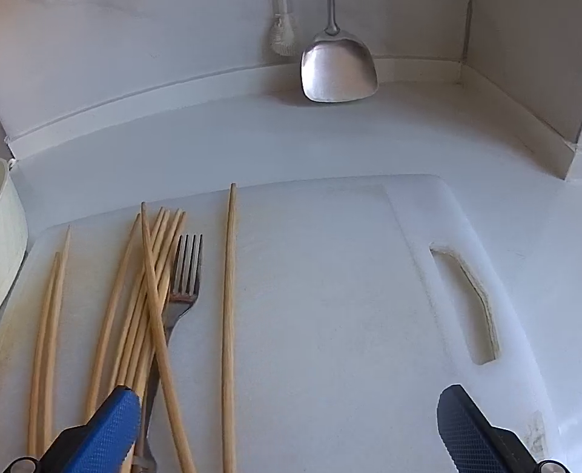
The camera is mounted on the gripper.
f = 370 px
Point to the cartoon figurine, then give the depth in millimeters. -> Not visible
